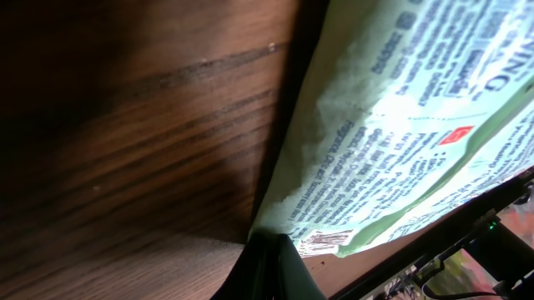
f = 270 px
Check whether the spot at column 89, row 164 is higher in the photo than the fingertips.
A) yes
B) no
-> A
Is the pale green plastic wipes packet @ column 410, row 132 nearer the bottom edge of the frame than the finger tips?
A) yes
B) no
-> B
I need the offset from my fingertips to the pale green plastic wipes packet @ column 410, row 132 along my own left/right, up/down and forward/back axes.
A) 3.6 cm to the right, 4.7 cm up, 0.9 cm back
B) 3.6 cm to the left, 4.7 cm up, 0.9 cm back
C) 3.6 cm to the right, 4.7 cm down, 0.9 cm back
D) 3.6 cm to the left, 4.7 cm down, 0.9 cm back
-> A
